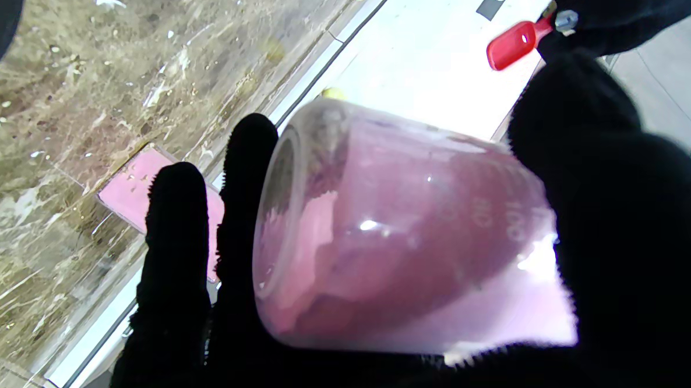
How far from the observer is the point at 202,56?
0.217m

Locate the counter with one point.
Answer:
[53,47]

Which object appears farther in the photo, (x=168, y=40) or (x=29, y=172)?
(x=168, y=40)

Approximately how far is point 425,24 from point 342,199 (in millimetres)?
659

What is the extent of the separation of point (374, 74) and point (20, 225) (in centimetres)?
53.7

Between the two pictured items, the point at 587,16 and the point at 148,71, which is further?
the point at 587,16

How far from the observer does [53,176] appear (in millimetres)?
162

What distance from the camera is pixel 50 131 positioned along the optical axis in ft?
0.461

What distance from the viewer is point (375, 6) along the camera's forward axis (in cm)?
61.8

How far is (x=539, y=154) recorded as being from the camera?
0.070 metres

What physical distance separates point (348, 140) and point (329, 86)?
536 mm

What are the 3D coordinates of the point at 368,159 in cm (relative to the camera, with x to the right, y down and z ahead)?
(0.5, -0.8, 7.2)

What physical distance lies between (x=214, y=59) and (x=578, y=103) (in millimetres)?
240

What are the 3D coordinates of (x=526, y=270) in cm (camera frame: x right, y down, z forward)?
(4.4, 1.8, 7.9)

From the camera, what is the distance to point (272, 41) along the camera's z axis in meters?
0.322

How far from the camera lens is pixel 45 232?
187 mm

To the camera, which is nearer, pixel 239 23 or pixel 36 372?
pixel 239 23

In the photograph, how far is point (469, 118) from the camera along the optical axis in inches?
22.95
